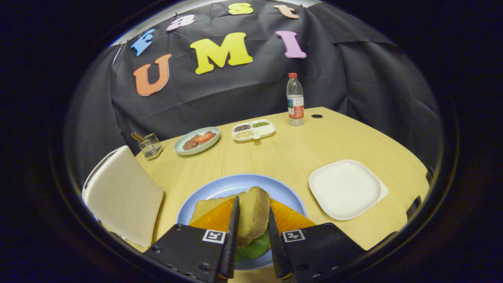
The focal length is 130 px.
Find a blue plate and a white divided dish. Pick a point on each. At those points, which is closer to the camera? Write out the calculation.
Blue plate: at (231, 185), depth ≈ 24.1 cm
White divided dish: at (254, 133), depth ≈ 47.2 cm
Depths: 24.1 < 47.2
Closer: blue plate
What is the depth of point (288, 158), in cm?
31.5
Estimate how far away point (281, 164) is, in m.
0.30
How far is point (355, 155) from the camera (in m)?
0.26
